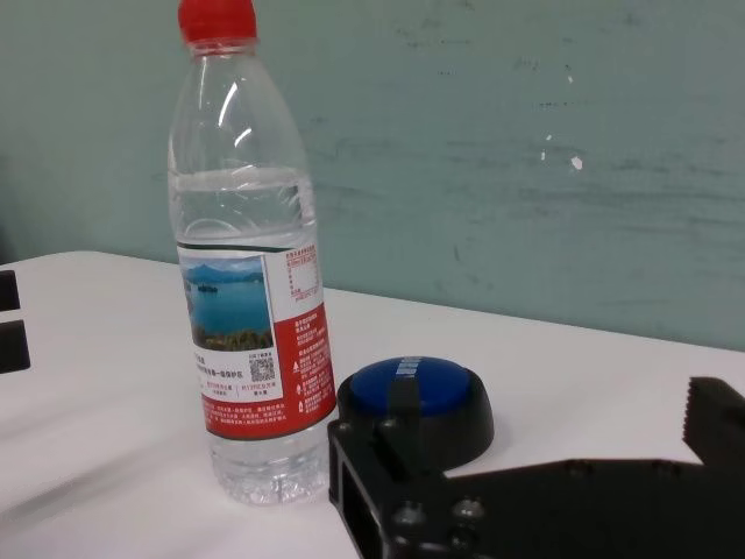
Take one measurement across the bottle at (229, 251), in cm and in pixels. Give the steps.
True span ≈ 5.9 cm
Opposite edges: (180, 257), (316, 241)
Span in pixels = sqrt((316 - 180)^2 + (257 - 241)^2) = 137 px
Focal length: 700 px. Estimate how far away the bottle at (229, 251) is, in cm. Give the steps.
Depth = focal length * true span / span in pixels = 700 * 5.9 / 137 = 30.1 cm
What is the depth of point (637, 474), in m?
0.121
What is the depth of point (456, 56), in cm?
54.5
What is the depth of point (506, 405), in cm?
41.8
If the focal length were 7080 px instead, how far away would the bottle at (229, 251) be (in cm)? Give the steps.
Depth = focal length * true span / span in pixels = 7080 * 5.9 / 137 = 304.9 cm
